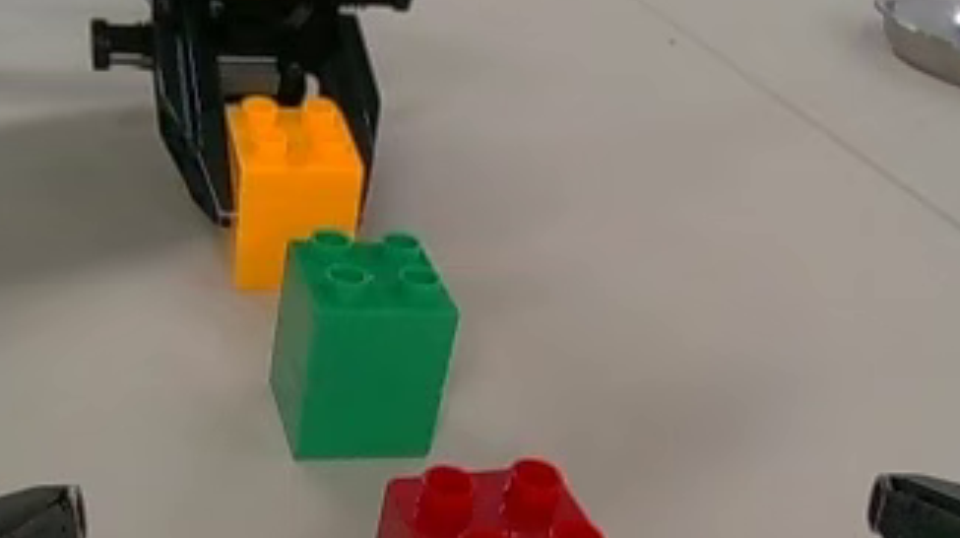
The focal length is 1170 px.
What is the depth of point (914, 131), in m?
0.544
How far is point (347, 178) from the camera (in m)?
0.294
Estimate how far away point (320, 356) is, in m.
0.243
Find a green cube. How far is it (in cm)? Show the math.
Location: (367, 308)
Edges: (360, 456), (369, 240)
Apparent size = √((369 − 360)² + (456 − 240)²) = 216 px
True size ≈ 4.8 cm
Depth = focal length × true size / apparent size = 1170 × 4.8 / 216 = 26.0 cm
